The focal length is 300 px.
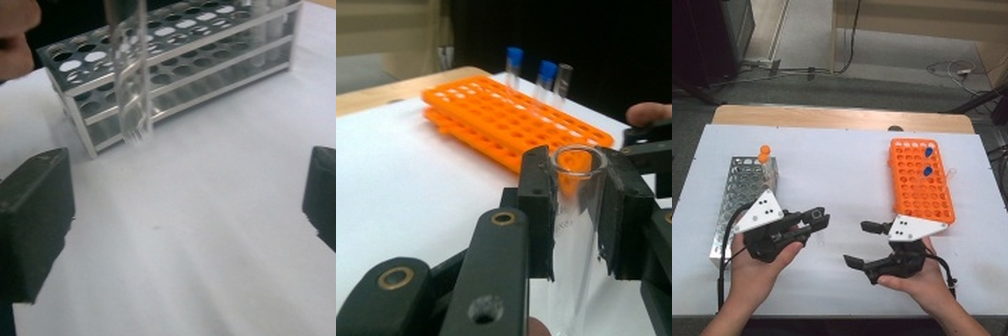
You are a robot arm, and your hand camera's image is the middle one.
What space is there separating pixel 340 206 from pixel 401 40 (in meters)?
1.61

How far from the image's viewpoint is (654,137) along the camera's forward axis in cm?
21.0

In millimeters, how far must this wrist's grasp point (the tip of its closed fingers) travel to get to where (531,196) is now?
33

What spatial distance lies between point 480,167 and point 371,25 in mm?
1494

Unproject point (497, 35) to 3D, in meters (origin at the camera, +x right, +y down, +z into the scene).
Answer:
(-0.025, -0.622, 1.439)

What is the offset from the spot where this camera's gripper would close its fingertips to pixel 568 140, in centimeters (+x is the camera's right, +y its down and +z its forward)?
(5.9, -3.6, 26.3)

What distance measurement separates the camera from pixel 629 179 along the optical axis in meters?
0.08

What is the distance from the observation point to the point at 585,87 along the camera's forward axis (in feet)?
3.90

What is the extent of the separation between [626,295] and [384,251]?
0.21 meters

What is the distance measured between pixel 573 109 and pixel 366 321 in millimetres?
534

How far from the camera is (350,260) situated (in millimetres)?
261

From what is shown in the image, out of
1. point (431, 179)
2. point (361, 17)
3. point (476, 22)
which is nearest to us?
point (431, 179)

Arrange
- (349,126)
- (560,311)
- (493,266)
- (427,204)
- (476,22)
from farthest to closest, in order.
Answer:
(476,22) > (349,126) > (427,204) > (560,311) > (493,266)

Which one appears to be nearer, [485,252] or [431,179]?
[485,252]

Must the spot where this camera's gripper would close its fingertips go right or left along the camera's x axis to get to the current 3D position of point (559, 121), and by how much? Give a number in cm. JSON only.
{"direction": "right", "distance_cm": 5.2}

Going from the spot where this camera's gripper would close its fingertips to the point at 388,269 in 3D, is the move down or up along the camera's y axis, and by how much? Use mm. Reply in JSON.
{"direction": "down", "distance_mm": 18}

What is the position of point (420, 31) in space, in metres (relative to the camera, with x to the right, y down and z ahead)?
(-0.454, -0.758, 1.746)

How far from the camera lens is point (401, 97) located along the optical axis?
545 mm

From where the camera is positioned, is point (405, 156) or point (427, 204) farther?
point (405, 156)

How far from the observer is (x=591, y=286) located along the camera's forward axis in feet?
0.86

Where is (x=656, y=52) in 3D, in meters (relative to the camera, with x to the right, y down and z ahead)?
(0.501, -0.382, 0.946)

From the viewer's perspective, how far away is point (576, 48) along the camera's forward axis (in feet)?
3.83

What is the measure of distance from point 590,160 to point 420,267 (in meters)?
0.06

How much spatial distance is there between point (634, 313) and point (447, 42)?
1870mm

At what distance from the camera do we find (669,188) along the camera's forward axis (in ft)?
0.69

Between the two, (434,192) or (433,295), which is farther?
(434,192)

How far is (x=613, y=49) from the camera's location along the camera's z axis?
1.05m
